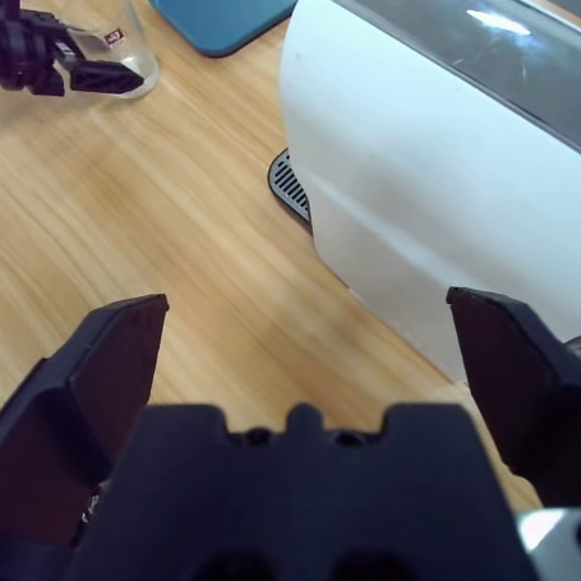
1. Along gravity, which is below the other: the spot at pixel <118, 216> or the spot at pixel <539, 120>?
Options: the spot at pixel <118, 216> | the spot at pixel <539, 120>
the spot at pixel <118, 216>
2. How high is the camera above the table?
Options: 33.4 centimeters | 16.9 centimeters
33.4 centimeters
